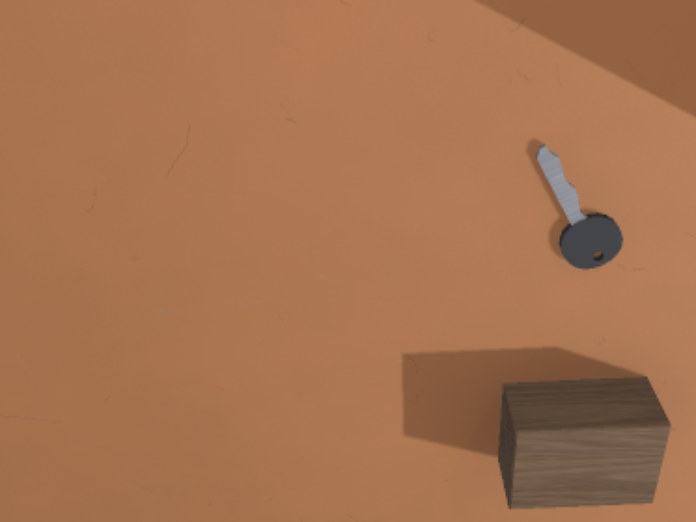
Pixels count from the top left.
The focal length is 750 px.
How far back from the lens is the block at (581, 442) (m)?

0.288 meters.

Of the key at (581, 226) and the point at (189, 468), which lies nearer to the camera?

The key at (581, 226).

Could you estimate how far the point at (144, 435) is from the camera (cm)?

32.5 centimeters.

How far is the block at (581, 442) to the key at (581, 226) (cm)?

8.5 centimeters.

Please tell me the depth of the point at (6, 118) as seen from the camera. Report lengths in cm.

24.5 centimeters.

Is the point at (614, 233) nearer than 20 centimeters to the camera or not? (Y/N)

N.

